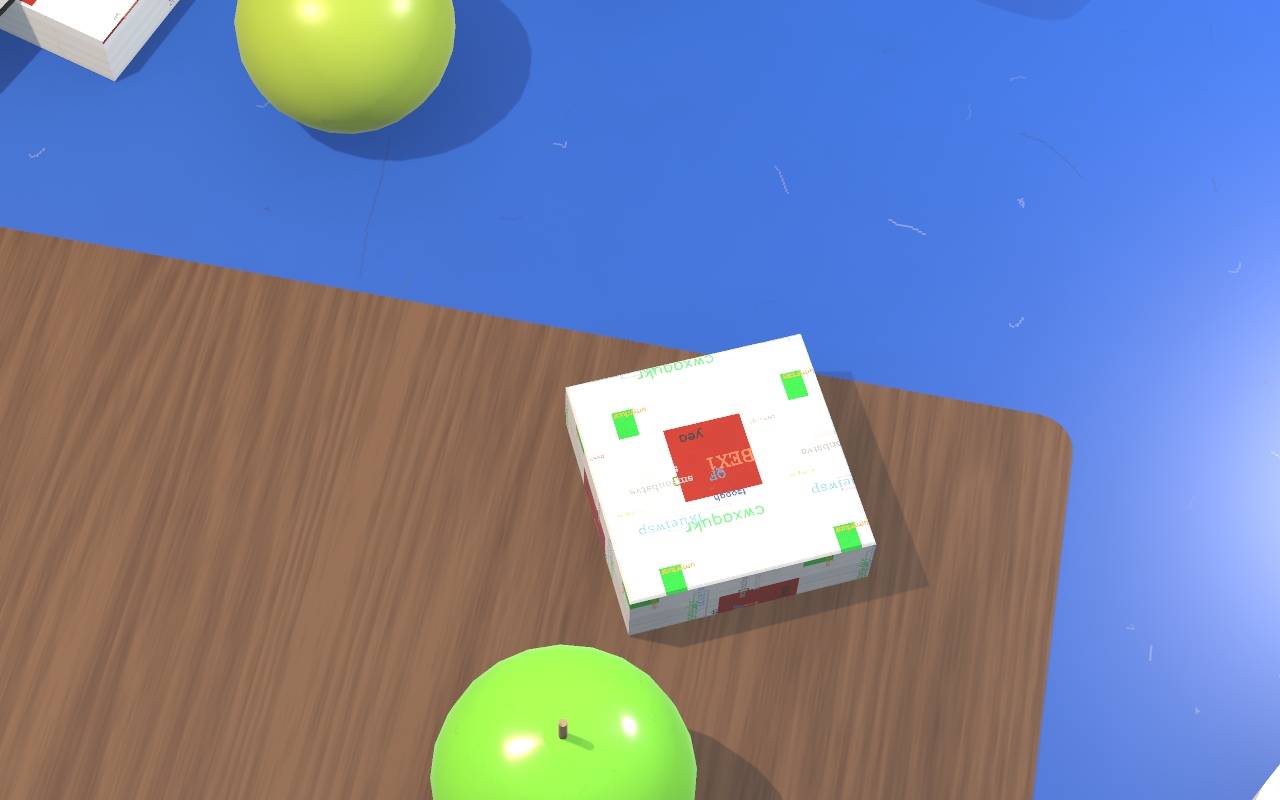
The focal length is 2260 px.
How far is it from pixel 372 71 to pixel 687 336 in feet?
0.464

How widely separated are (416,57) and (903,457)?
0.710 feet

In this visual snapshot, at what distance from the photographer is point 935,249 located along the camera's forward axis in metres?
0.805

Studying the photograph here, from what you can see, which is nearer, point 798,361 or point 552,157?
point 798,361

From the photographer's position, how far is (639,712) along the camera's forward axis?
648 mm

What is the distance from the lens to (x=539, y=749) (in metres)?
0.636

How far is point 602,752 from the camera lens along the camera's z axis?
0.637 metres

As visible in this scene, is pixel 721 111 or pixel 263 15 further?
pixel 721 111

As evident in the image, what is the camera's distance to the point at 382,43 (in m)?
0.771

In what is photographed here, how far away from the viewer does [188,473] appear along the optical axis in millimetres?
755

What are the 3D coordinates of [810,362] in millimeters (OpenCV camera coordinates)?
(57, -12, 751)

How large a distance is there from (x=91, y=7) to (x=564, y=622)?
289mm

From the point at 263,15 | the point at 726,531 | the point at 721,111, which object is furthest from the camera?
the point at 721,111

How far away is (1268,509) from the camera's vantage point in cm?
75.8

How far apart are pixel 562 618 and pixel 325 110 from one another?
0.648 ft

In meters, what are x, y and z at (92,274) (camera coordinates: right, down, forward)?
(-0.192, -0.044, 0.792)

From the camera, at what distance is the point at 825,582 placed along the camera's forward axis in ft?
2.415

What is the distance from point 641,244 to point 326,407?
4.99 inches

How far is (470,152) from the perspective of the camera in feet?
2.694

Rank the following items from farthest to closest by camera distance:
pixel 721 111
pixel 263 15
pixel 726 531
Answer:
pixel 721 111, pixel 263 15, pixel 726 531

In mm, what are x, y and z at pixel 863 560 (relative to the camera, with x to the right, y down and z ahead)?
(72, 52, 729)

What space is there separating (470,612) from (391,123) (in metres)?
0.186
